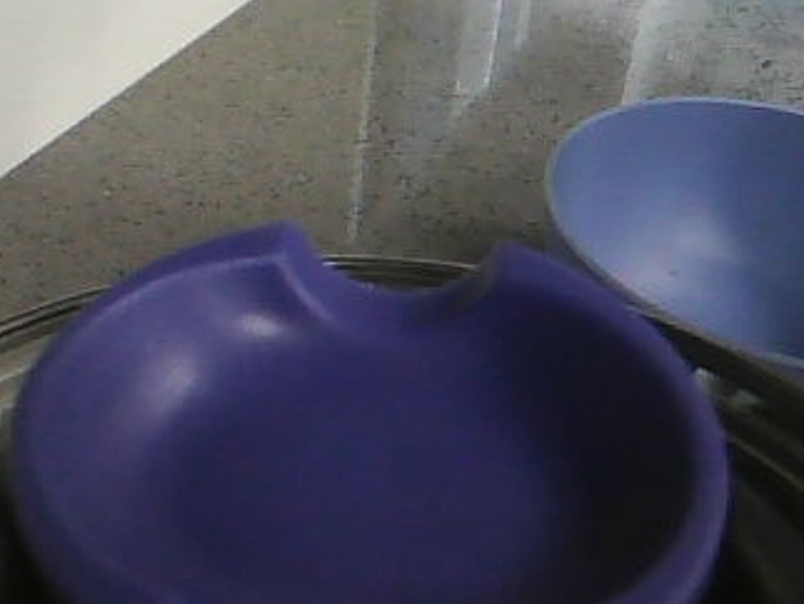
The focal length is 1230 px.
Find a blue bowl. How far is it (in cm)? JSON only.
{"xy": [380, 520], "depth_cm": 10.9}
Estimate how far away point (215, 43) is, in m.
0.587
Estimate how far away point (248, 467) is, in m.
0.113
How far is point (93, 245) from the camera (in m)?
0.446
